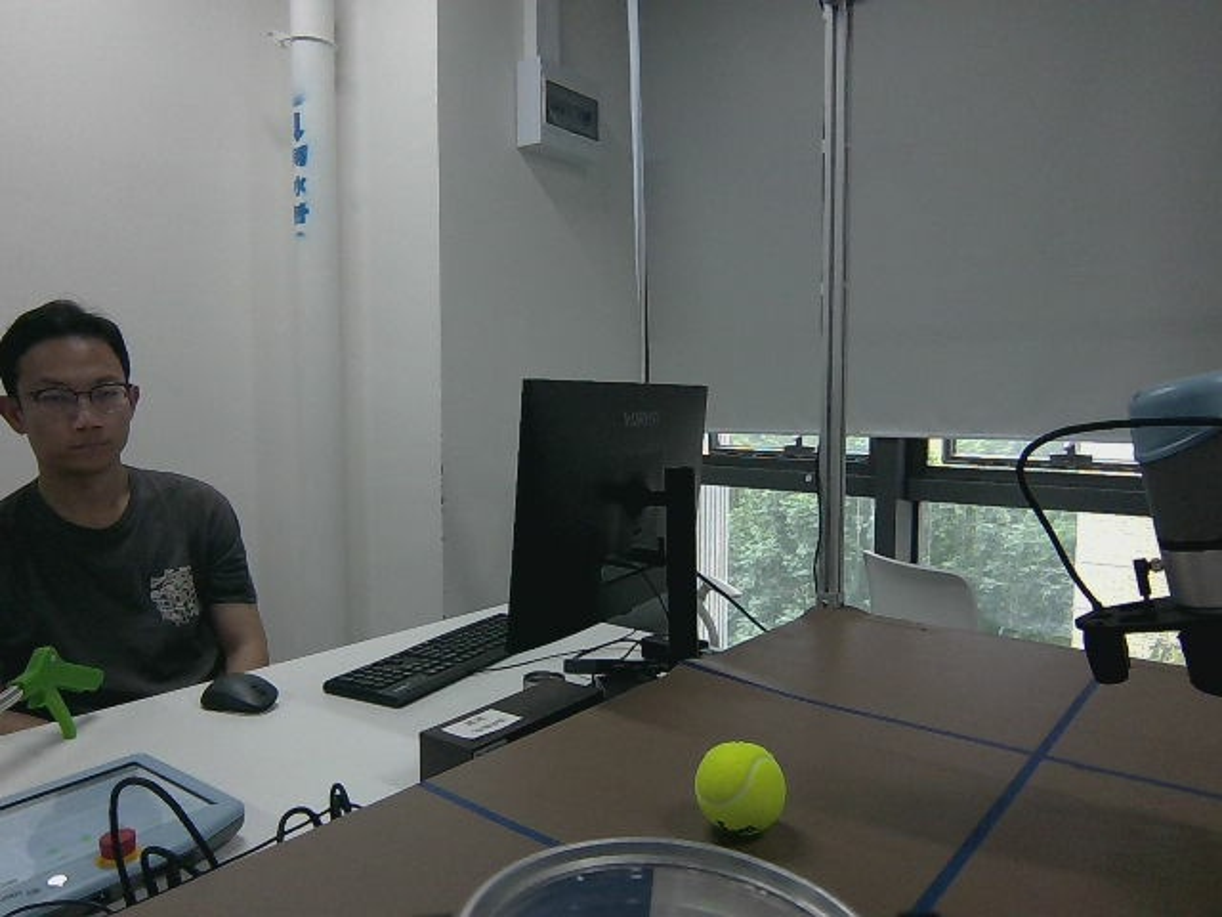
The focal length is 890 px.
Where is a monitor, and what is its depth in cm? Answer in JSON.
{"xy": [608, 449], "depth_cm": 115.1}
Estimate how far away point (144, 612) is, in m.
1.413
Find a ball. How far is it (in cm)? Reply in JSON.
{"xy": [739, 778], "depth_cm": 64.9}
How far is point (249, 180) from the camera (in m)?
2.609
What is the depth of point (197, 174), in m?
2.489
